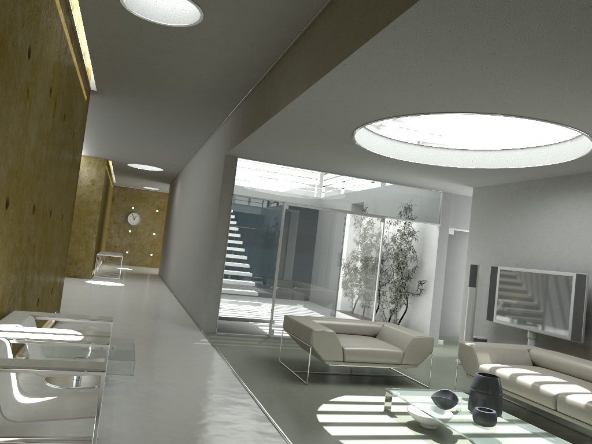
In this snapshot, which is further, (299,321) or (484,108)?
(299,321)

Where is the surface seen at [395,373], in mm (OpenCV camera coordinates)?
(1233, 1869, 6339)

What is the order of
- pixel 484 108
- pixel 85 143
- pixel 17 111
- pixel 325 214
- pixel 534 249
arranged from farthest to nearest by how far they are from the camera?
pixel 85 143 > pixel 325 214 > pixel 534 249 > pixel 484 108 > pixel 17 111

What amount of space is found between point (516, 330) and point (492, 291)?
599 mm

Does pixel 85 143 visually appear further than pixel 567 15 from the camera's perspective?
Yes

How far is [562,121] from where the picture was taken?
4.35 m

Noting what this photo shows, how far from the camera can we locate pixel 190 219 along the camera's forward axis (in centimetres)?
1111

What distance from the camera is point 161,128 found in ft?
30.6

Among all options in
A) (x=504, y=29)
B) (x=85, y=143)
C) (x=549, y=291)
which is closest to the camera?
(x=504, y=29)

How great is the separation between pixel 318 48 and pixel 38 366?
3.03m

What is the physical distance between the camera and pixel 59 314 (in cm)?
390

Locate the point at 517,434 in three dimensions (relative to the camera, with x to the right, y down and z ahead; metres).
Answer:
(1.62, 1.56, 3.76)

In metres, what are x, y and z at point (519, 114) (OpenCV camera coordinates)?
(1.87, -0.90, 4.29)

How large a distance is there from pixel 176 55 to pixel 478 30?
356cm

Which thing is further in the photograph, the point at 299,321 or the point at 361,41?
the point at 299,321

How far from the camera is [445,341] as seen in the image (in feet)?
30.2

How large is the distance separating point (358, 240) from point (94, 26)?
5102 mm

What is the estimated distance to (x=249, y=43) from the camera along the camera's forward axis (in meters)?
4.96

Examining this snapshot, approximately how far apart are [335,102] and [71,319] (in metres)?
2.81

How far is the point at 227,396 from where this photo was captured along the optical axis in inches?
179

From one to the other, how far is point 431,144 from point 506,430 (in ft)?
12.9

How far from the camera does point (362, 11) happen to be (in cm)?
335

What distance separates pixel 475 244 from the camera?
8023 millimetres
